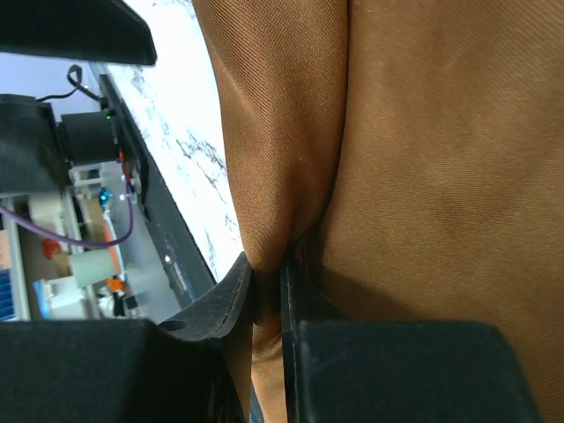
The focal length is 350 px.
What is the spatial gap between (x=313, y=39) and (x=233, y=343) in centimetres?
7.7

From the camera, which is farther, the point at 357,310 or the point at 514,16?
the point at 357,310

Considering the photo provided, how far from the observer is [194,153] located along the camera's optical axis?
0.239 m

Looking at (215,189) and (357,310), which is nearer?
(357,310)

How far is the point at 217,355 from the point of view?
0.060 m

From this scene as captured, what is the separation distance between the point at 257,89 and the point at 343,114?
0.027 metres

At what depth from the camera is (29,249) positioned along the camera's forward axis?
235.8cm

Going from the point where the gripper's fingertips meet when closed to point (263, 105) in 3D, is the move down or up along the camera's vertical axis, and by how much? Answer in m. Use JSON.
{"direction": "up", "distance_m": 0.050}

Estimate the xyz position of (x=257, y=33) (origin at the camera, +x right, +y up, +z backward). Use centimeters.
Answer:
(-0.7, 4.6, -8.8)

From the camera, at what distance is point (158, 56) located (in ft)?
0.847

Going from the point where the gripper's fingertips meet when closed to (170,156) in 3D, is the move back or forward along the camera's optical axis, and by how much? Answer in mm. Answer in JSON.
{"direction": "forward", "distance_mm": 145}

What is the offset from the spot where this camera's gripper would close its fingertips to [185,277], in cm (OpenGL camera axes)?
(-9.1, -4.3, -19.1)

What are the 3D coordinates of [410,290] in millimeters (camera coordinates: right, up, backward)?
(37, -23, -101)

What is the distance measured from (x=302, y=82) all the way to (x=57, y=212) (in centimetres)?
284.8

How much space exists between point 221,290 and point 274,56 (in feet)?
0.216

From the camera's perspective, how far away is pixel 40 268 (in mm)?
2337

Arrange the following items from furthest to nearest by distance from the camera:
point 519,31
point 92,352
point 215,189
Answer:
point 215,189 → point 519,31 → point 92,352

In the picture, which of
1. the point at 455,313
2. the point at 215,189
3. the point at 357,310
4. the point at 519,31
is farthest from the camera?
the point at 215,189

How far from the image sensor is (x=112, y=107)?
42.8cm

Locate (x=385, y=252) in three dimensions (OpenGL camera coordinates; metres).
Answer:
(0.030, -0.012, -0.104)

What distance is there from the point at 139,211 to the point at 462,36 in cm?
46.3

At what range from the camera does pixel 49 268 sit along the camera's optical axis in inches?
92.71

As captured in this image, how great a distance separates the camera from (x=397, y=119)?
0.299ft

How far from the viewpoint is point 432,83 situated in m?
0.082

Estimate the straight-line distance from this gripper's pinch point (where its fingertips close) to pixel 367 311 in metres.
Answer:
0.049

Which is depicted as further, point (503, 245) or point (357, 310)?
point (357, 310)

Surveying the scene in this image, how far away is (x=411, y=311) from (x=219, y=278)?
17.5 centimetres
